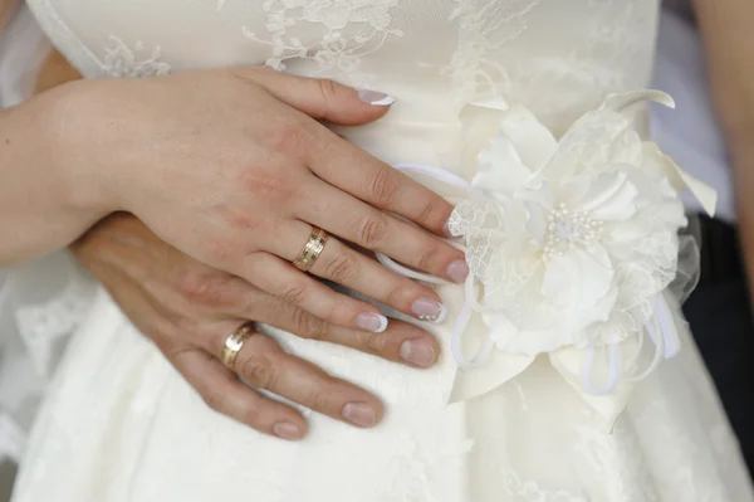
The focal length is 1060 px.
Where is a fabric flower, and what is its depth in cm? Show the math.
Pixel: (571, 228)
Opposite edges: (530, 354), (613, 97)
Apparent size = √((613 − 530)² + (354 − 97)²) = 270 px
Physical size ≈ 10.7 cm
Depth = focal length × physical size ÷ apparent size = 1060 × 10.7 ÷ 270 = 42.0 cm
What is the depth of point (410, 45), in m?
0.434
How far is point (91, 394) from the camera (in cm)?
50.7
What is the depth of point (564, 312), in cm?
42.1
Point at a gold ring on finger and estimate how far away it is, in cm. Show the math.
Pixel: (235, 345)
Opposite edges: (225, 365), (249, 322)
Apparent size = √((249 − 225)² + (365 − 322)²) = 49 px
Physical size ≈ 2.2 cm
Depth = focal length × physical size ÷ apparent size = 1060 × 2.2 ÷ 49 = 47.6 cm
